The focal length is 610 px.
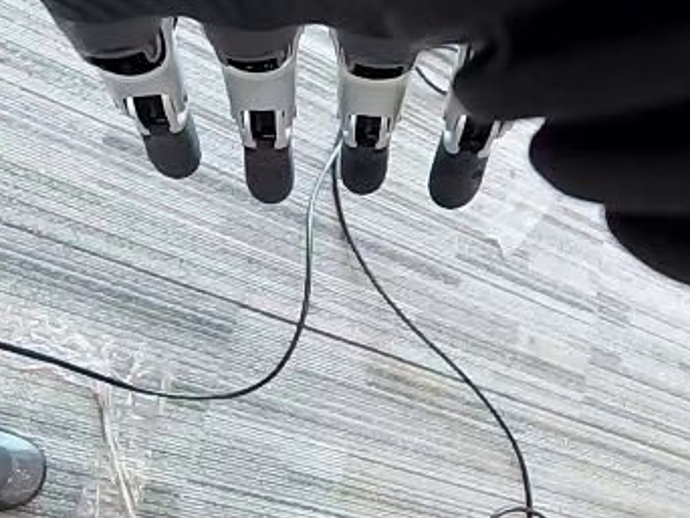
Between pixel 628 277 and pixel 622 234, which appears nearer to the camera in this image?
pixel 622 234

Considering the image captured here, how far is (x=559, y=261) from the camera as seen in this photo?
866 millimetres

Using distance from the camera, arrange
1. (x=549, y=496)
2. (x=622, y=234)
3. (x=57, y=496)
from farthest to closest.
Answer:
(x=549, y=496)
(x=57, y=496)
(x=622, y=234)

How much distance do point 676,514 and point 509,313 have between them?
0.405 meters

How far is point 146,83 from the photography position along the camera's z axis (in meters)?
0.137

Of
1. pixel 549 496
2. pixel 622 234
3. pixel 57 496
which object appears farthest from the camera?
pixel 549 496

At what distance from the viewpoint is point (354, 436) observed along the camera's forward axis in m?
0.723

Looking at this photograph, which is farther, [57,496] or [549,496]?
[549,496]

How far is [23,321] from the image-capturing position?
23.97 inches

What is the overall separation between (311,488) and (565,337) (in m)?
0.409

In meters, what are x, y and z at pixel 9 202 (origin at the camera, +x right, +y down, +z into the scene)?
(-0.327, -0.056, 0.615)

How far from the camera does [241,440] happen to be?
673 millimetres

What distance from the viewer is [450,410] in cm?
77.4

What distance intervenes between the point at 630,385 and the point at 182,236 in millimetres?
666

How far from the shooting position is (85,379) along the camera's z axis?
62.3 centimetres

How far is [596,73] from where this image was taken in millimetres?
64

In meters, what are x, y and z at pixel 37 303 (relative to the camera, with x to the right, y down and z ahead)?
(-0.297, 0.042, 0.614)

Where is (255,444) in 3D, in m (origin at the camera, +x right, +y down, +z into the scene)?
(-0.096, 0.200, 0.678)

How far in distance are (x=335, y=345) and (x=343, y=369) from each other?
3.0 centimetres

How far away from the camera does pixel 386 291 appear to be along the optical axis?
2.490 ft

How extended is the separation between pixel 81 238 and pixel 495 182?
0.526 meters

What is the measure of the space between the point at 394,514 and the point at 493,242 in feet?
1.201

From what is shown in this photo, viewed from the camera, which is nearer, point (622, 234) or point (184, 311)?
point (622, 234)
